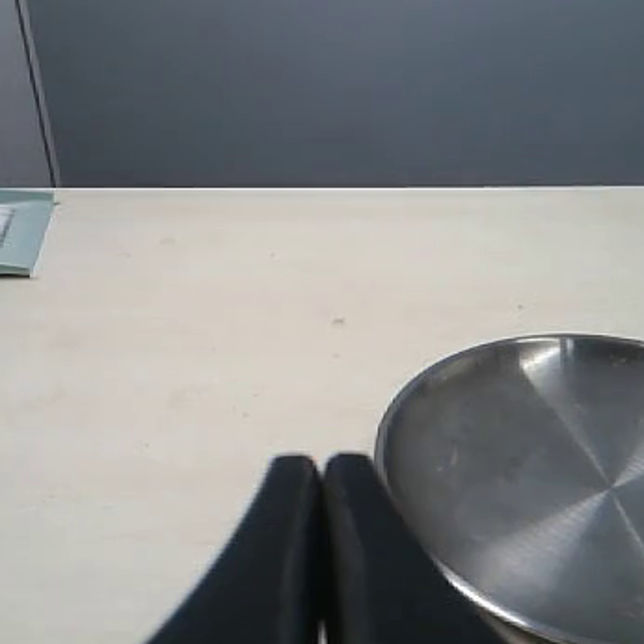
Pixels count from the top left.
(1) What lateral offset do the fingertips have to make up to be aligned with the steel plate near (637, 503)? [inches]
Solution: From here, 5 inches right.
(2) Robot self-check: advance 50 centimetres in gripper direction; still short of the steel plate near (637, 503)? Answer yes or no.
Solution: No.
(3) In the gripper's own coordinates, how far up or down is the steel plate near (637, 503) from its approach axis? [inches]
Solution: You'd move 6 inches down.
